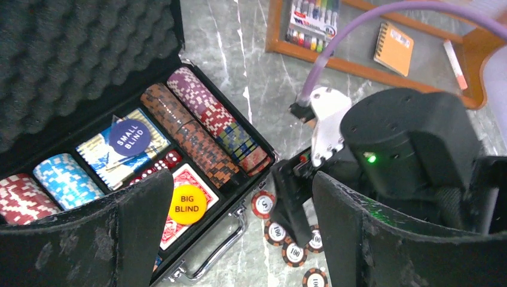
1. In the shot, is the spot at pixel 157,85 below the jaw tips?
No.
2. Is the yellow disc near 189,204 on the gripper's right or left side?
Should be left.
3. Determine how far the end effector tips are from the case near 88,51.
I estimate 24.0 cm.
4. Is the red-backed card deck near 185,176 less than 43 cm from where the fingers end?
Yes.
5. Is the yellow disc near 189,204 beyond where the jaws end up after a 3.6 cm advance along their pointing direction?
Yes.
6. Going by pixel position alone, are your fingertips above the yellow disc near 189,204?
Yes.
